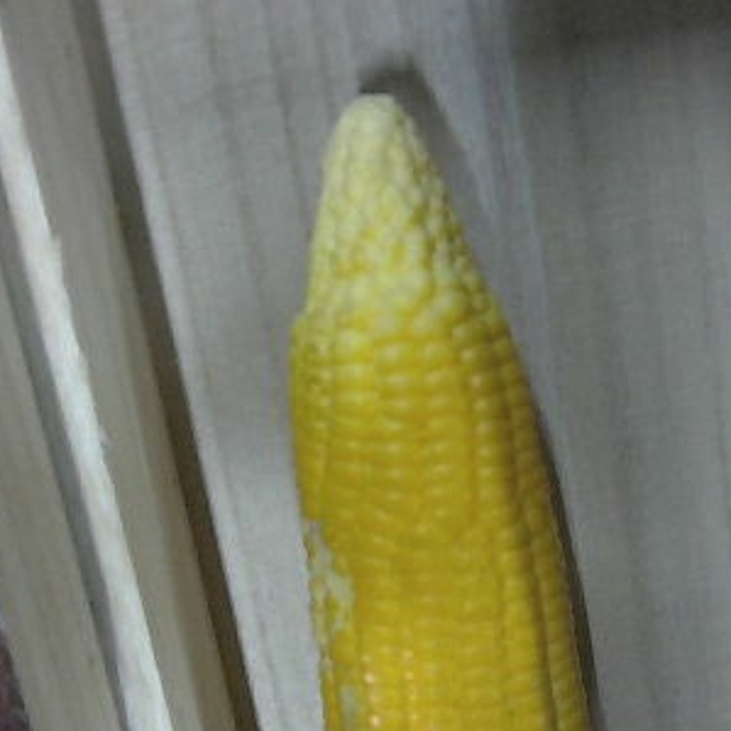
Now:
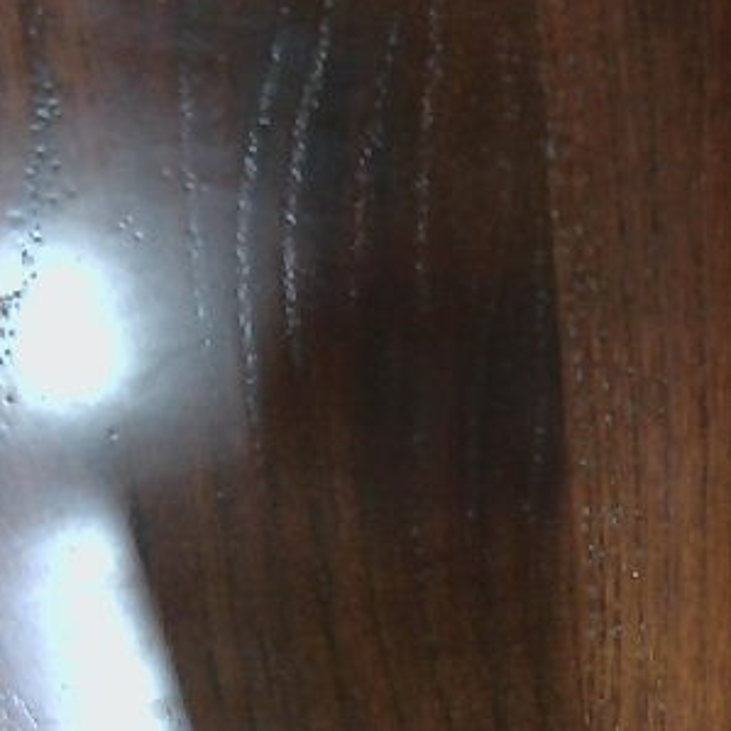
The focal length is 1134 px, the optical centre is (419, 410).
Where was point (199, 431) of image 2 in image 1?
out of view
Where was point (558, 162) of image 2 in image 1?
out of view
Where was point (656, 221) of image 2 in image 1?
out of view
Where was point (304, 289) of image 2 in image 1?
out of view
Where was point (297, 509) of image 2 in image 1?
out of view
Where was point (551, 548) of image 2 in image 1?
out of view
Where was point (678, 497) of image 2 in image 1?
out of view
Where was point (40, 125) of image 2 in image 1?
out of view
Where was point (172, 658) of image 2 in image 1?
out of view
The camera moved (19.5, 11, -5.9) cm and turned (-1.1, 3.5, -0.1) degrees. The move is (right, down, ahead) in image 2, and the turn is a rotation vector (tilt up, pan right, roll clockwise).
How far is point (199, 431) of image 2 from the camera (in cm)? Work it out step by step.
Same point in image 1: out of view, so can't triangulate
Estimated depth ≈ 23.5 cm
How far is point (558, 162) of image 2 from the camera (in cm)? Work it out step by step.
Same point in image 1: out of view, so can't triangulate
Estimated depth ≈ 22.8 cm
